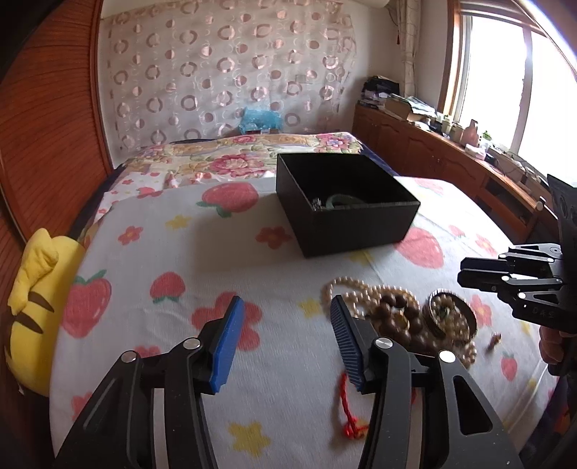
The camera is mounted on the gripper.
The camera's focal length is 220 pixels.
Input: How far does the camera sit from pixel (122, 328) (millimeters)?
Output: 139 mm.
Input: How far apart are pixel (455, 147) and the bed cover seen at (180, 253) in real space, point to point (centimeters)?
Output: 158.1 cm.
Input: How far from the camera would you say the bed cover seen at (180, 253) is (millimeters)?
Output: 206 mm.
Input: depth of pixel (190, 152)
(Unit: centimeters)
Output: 109.5 cm.
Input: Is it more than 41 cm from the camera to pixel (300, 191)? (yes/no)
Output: No.
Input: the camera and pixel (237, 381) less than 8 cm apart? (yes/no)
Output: No.
